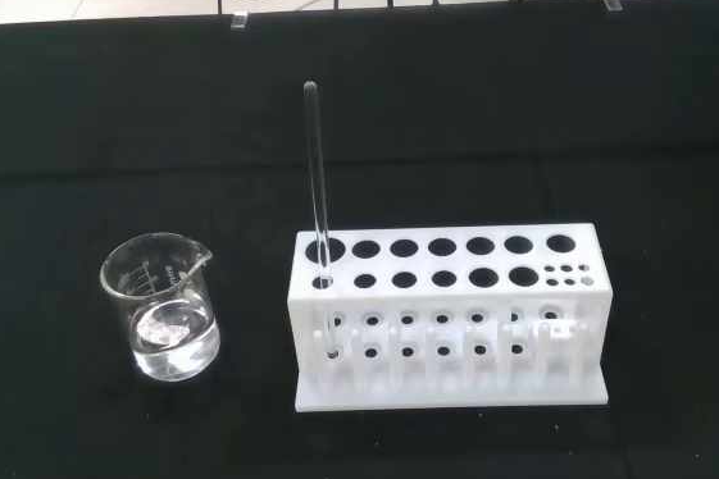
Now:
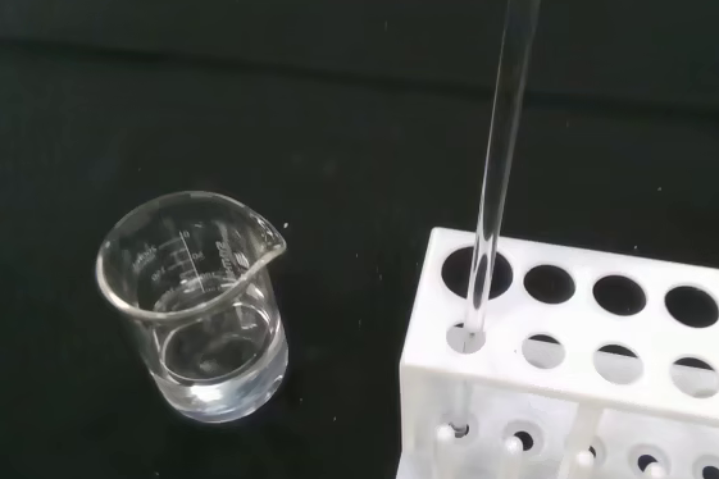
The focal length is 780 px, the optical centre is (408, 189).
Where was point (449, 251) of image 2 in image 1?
[308, 243]
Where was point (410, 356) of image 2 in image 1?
[292, 295]
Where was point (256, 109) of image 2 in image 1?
[171, 197]
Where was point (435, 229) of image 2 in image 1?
[298, 233]
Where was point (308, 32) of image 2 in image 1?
[200, 143]
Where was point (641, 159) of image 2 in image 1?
[431, 190]
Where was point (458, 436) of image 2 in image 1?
[331, 357]
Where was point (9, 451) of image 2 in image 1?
[45, 420]
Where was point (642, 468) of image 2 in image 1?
[441, 355]
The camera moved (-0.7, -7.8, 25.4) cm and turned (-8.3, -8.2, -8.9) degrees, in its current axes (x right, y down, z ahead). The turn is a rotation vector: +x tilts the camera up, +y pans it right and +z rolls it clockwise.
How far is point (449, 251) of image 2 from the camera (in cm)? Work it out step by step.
Match in image 1: (308, 243)
Lens distortion: small
With the camera's turn undone = (308, 243) rotated by (8.3, 8.2, 8.9) degrees = (422, 123)
Disparity in y = 123 − 251 = -128 px
Pixels from centre = 123 − 189 = -66 px
Depth = (focal length × move down − pixels from centre × move ahead) ÷ disparity = (780 × (-7.8) − (-66) × 25.4) ÷ (-128) = (-6084 − (-1676.4)) ÷ (-128) = -4407.6 ÷ (-128) = 34.4 cm
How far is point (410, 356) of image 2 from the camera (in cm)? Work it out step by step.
Match in image 1: (292, 295)
Lens distortion: small
With the camera's turn undone = (292, 295) rotated by (8.3, 8.2, 8.9) degrees = (399, 171)
Disparity in y = 171 − 356 = -185 px
Pixels from centre = 171 − 189 = -18 px
Depth = (focal length × move down − pixels from centre × move ahead) ÷ disparity = (780 × (-7.8) − (-18) × 25.4) ÷ (-185) = (-6084 − (-457.2)) ÷ (-185) = -5626.8 ÷ (-185) = 30.4 cm
